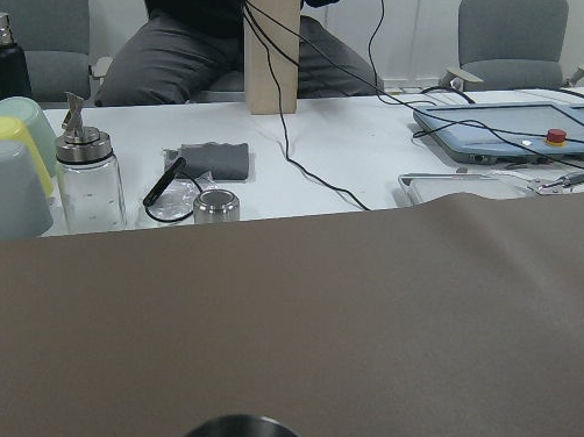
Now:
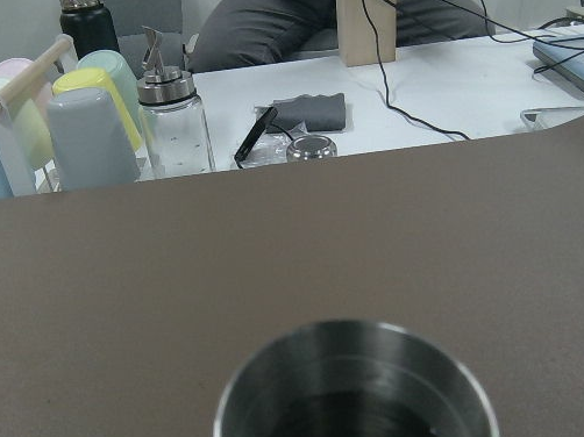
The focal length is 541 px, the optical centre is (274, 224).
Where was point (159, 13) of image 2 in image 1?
[67, 33]
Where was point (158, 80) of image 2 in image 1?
[77, 141]
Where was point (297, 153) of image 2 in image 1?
[203, 207]
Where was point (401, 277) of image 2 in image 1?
[288, 338]
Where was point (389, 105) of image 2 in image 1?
[288, 158]
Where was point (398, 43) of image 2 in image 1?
[299, 95]
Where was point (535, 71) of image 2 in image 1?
[414, 135]
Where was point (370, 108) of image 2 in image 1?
[271, 159]
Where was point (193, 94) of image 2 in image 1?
[110, 154]
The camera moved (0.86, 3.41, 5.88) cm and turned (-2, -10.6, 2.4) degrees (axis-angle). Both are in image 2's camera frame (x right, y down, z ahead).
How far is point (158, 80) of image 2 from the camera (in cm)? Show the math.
In image 1: (77, 141)
Lens distortion: small
With the camera's turn undone = (77, 141) rotated by (2, 10.6, -2.4) degrees = (180, 132)
Parallax in y = 132 − 80 = 52 px
Pixels from centre = 132 − 224 = -92 px
Depth = (focal length × move down − pixels from centre × move ahead) ÷ parallax = (541 × 3.41 − (-92) × 5.88) ÷ 52 = (1844.81 − (-540.96)) ÷ 52 = 2385.77 ÷ 52 = 45.9 cm
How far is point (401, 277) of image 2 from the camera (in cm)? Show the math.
In image 1: (288, 338)
Lens distortion: small
With the camera's turn undone = (288, 338) rotated by (2, 10.6, -2.4) degrees = (394, 318)
Parallax in y = 318 − 277 = 41 px
Pixels from centre = 318 − 224 = 94 px
Depth = (focal length × move down − pixels from centre × move ahead) ÷ parallax = (541 × 3.41 − 94 × 5.88) ÷ 41 = (1844.81 − 552.72) ÷ 41 = 1292.09 ÷ 41 = 31.5 cm
